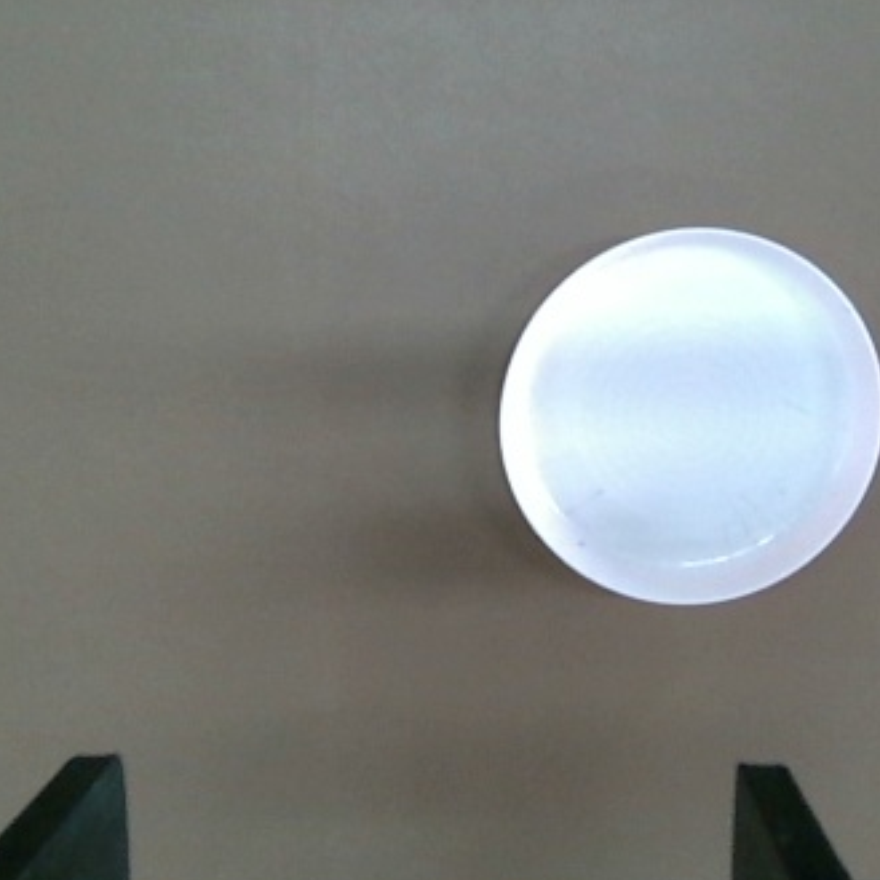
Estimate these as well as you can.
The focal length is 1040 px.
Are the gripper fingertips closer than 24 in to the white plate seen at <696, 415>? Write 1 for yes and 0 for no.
1
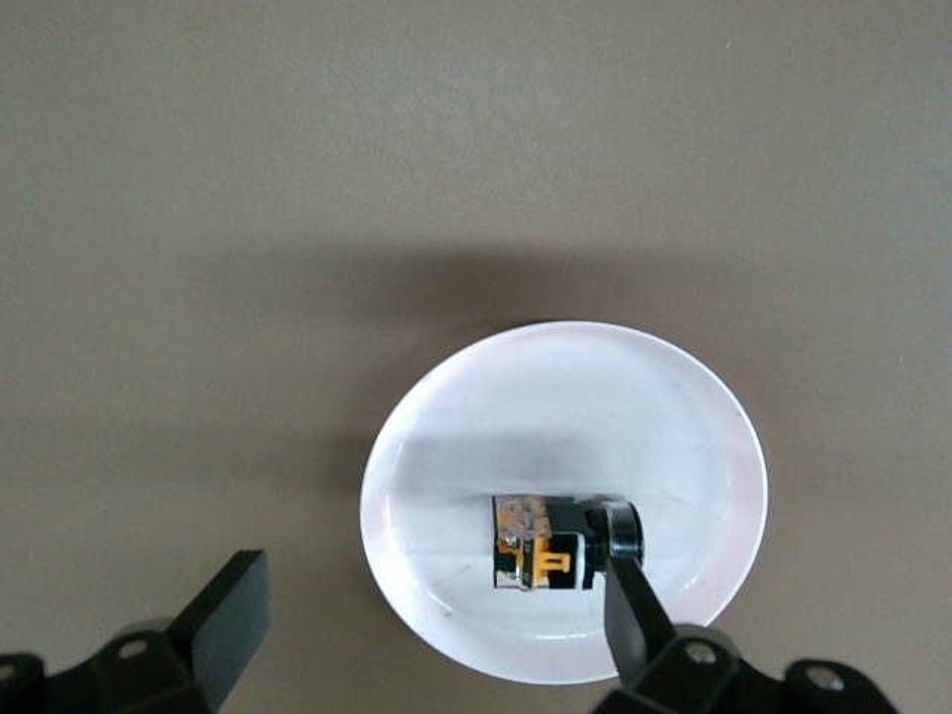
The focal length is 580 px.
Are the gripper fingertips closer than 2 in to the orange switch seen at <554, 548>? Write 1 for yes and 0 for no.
0
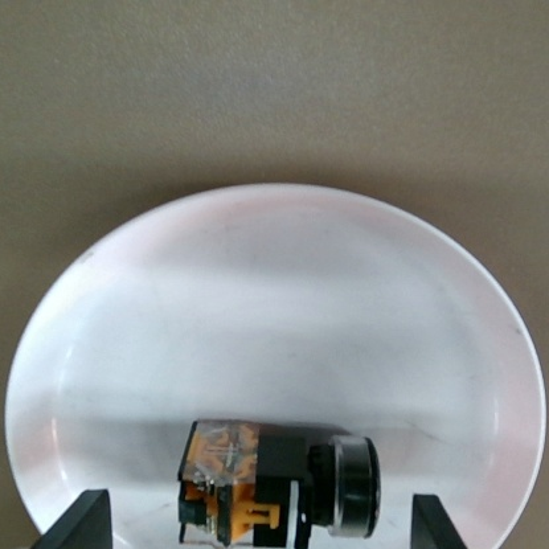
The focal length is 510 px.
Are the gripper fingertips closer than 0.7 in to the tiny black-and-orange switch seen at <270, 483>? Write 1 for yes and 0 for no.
1
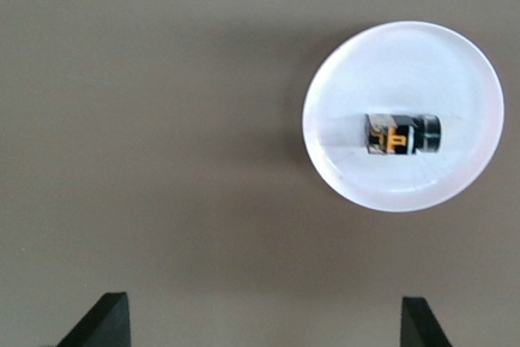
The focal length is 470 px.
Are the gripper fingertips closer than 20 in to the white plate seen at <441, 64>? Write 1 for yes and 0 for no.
1
